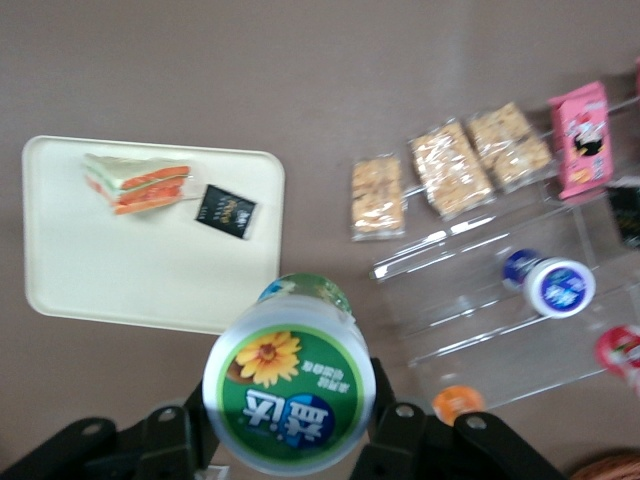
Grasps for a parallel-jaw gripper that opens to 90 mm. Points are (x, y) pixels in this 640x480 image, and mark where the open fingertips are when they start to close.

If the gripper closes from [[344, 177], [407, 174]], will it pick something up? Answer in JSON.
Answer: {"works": true}

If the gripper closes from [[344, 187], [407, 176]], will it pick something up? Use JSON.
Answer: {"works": true}

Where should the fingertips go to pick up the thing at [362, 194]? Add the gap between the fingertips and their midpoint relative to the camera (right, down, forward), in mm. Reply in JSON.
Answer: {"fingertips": [[345, 196], [409, 196]], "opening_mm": 83, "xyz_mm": [68, -57, 502]}

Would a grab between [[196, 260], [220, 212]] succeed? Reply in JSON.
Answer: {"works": false, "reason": "finger_hits_object"}

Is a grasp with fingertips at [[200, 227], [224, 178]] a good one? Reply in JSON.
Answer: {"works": true}

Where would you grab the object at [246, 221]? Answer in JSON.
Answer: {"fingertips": [[222, 235], [240, 186]]}

